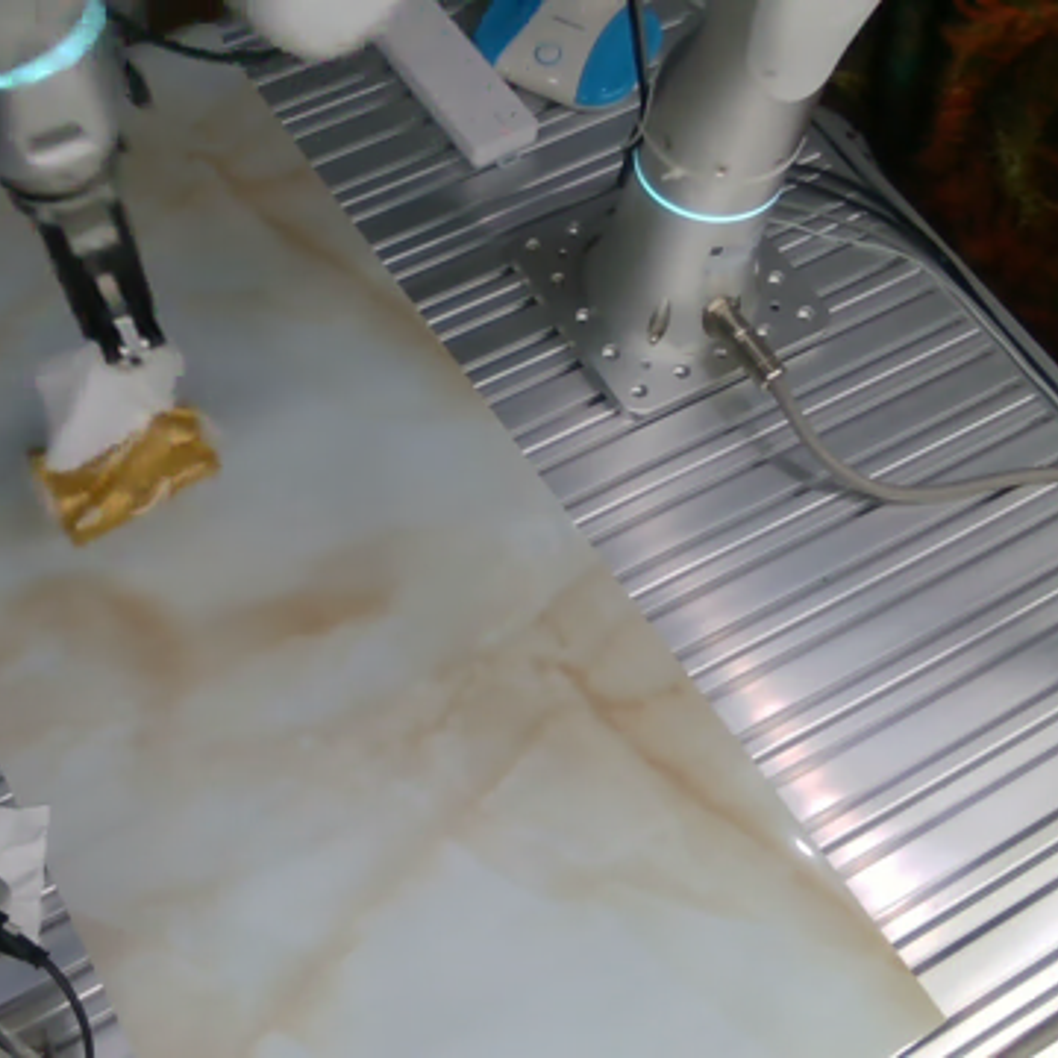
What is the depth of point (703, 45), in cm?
96.5
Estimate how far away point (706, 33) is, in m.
0.957
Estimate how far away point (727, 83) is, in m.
0.969
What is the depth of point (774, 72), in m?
0.944
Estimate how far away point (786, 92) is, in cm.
97.1
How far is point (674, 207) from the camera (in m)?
1.086
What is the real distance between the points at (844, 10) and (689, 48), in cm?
11.2
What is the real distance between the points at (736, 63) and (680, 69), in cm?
5.6
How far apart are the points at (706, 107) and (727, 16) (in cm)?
8.0
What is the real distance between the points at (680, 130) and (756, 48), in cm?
10.8
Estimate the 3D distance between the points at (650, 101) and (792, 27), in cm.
16.1
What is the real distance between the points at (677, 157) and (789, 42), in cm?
14.5
